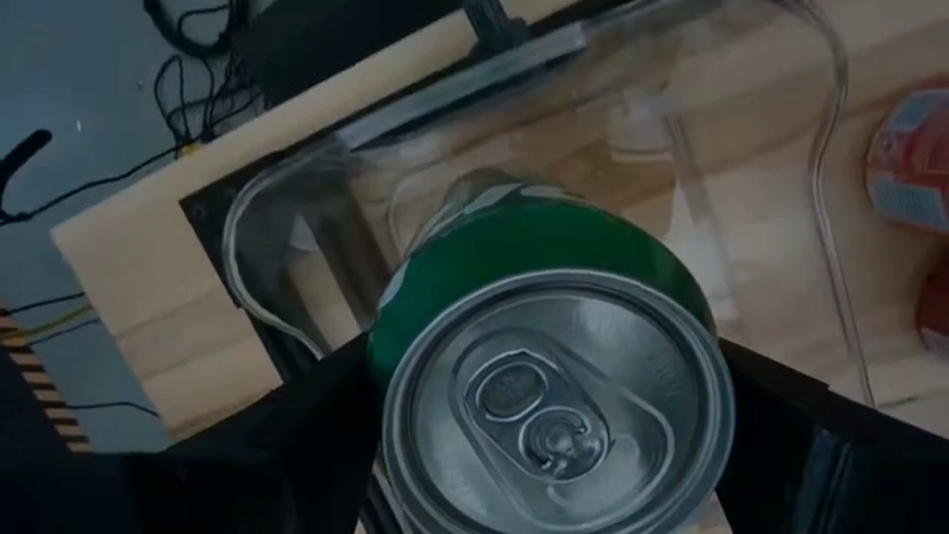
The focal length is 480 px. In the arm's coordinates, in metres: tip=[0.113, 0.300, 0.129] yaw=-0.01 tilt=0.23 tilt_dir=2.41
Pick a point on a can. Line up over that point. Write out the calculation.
Can: pixel (541, 371)
Spot straight below the gripper: (522, 355)
Error right in the image ≈ 0.006 m
Error up in the image ≈ 0.009 m, after correcting for the viewing angle (in raw pixels, the point is below the landing spot)
Image right, in the arm's axes = (cos(yaw), sin(yaw)) = (cos(-0.01), sin(-0.01)) = (1.000, -0.010)
Image up, in the arm's axes = (-sin(yaw), cos(yaw)) = (0.010, 1.000)
Move = error right × image right + error up × image up = 0.006 × (1.000, -0.010) + 0.009 × (0.010, 1.000) = (0.006, 0.009) m
New position = tip + move = (0.113, 0.300) + (0.006, 0.009) = (0.119, 0.309) m
Distance to move = √(0.006² + 0.009²) = 0.011 m
Lined up to begin with (within 0.02 m)? 0.011 < 0.02, so yes
